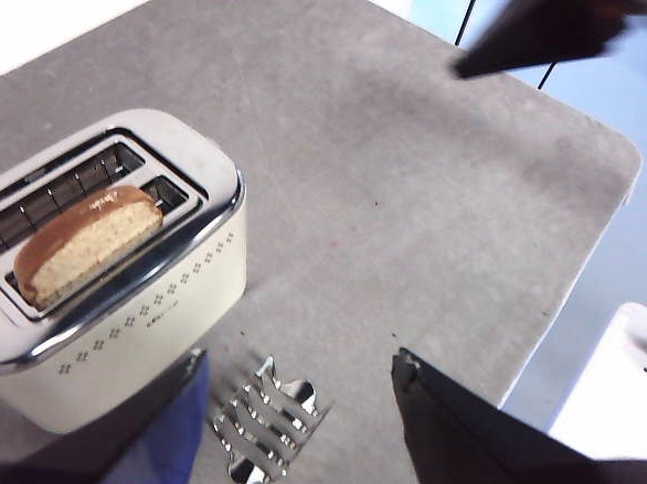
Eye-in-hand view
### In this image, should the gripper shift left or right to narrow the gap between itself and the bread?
left

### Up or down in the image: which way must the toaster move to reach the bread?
up

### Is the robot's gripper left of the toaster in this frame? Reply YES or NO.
NO

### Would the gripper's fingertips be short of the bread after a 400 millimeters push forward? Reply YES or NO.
NO

